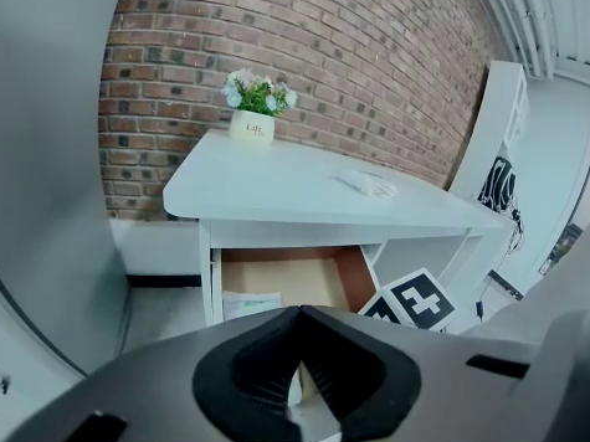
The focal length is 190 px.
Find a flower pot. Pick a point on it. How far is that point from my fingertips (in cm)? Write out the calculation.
Where the fingertips would meet: pixel (307, 306), depth ≈ 11.0 cm
Flower pot: pixel (251, 127), depth ≈ 44.8 cm
Ahead = object depth − fingertip depth = 44.8 − 11.0 = 33.8 cm
Right of the fingertips ≈ -11.8 cm
Down from the fingertips ≈ -29.3 cm
Straight-line distance = √(ahead² + right² + down²) = √(33.8² + (-11.8)² + (-29.3)²) = 46.3 cm
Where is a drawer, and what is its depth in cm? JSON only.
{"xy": [332, 277], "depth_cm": 43.4}
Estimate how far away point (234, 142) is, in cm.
40.9
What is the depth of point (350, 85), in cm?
67.3
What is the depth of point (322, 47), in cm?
55.6
